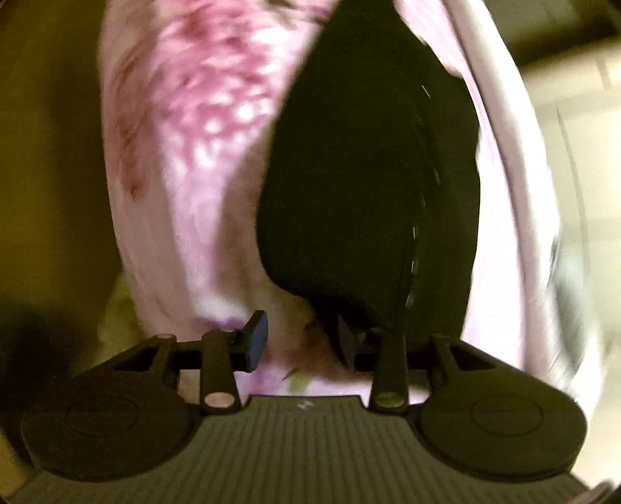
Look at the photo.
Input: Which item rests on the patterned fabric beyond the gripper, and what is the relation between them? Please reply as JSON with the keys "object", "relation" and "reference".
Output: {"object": "dark fabric-like item", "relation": "on", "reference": "pink and white floral fabric"}
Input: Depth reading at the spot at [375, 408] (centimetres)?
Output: 6.2 cm
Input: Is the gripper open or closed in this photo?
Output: The gripper is open, with a gap between its two fingers.
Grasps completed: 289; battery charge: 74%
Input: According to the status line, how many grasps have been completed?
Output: A total of 289 grasps have been completed.
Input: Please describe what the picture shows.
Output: A black gripper is in the foreground, facing a dark, folded-looking item that lies on pink and white floral fabric, with a blurred pale background on the right.
